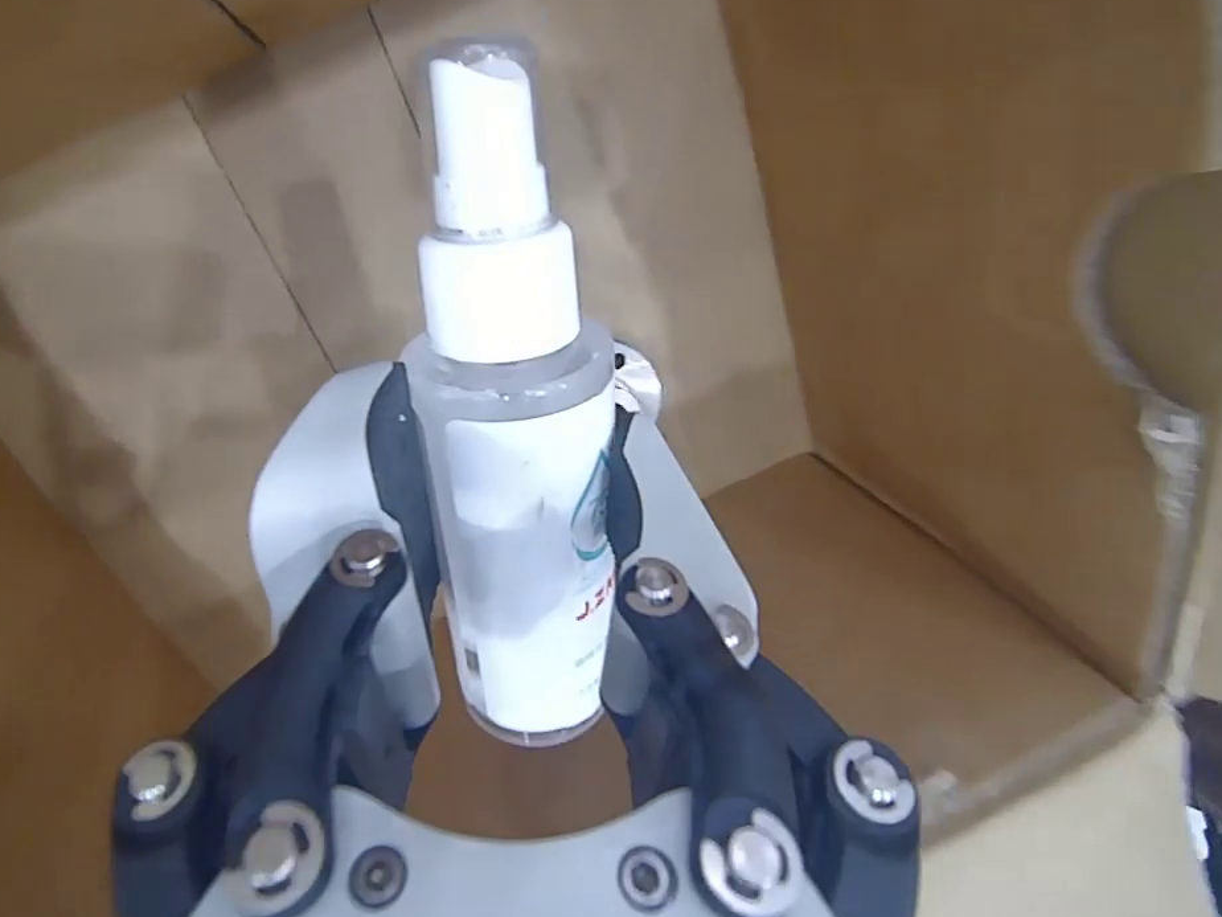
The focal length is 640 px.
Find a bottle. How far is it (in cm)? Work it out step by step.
Position in the image: (508, 373)
Opposite edges: (412, 393), (611, 392)
Apparent size = √((611 − 412)² + (393 − 392)²) = 199 px
Actual size ≈ 3.5 cm
Depth = focal length × actual size / apparent size = 640 × 3.5 / 199 = 11.3 cm
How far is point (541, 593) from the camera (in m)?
0.126
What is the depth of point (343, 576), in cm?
9.0
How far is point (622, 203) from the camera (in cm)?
22.6
